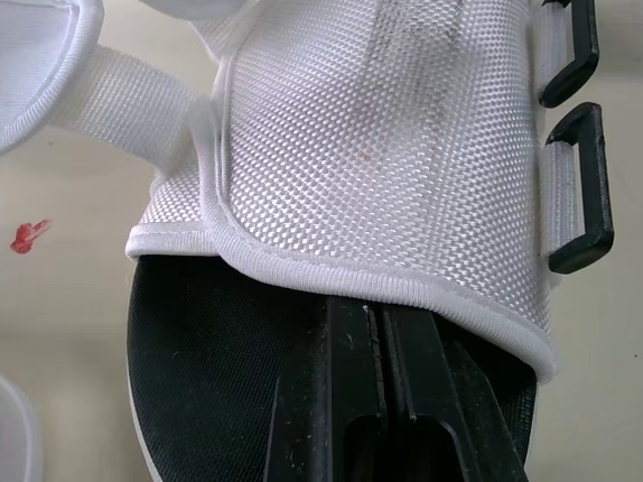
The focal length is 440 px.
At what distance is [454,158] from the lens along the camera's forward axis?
0.297 ft

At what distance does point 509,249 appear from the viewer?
8.6cm

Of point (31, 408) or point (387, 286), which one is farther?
point (31, 408)

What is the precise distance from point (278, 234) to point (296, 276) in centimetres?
1.0

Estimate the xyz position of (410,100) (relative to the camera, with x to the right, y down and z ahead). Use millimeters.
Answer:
(19, -30, 95)

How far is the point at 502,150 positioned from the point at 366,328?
0.05m

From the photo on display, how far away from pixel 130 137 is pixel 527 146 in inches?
3.65

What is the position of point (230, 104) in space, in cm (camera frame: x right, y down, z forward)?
(-2.2, -3.3, 10.9)

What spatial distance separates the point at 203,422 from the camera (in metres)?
0.09

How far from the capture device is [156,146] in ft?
0.36

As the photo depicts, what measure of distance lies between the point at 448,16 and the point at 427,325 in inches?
2.96

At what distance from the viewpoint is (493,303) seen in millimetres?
79

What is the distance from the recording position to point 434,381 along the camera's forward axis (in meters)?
0.06

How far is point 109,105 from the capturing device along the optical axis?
0.338ft

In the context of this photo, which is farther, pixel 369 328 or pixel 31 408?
pixel 31 408

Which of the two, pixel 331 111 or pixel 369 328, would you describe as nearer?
pixel 369 328

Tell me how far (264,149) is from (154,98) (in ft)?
0.11

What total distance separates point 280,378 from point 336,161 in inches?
1.77

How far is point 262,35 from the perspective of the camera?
0.385 ft

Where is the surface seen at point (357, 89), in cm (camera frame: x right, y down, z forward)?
(0.8, -3.4, 9.8)

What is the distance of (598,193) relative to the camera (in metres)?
0.09
